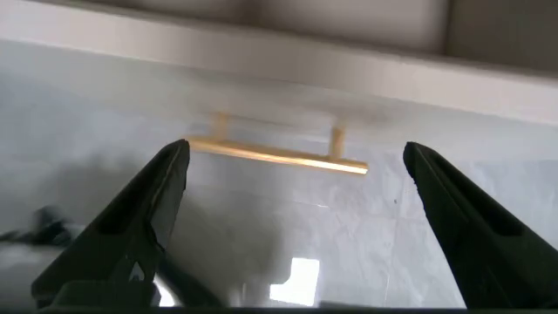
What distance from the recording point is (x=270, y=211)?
0.642 meters

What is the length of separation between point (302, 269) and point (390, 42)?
492 mm

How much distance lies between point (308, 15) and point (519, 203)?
637 millimetres

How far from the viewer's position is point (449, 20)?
31.1 centimetres

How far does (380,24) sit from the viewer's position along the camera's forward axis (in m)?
0.320

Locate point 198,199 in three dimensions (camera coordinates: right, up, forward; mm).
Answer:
(-179, -98, 649)

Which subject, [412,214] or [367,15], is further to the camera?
[412,214]

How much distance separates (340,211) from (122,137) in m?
0.530

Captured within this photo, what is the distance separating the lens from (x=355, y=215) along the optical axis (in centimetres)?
63.3

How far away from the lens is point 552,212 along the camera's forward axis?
2.009 feet

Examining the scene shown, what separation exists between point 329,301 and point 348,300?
0.042 meters

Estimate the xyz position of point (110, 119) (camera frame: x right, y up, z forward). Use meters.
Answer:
(-0.392, 0.085, 0.667)

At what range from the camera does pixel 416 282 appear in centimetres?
61.2

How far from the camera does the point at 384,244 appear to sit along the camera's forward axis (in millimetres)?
625

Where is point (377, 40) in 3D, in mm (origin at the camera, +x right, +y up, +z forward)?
(114, 130, 320)

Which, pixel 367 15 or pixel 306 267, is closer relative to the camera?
pixel 367 15

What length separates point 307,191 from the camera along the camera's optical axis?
2.110ft

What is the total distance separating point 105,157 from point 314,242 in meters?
0.519

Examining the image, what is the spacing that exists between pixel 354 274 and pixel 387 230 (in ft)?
0.395

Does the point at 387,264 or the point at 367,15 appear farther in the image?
the point at 387,264

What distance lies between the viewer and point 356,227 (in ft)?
2.070
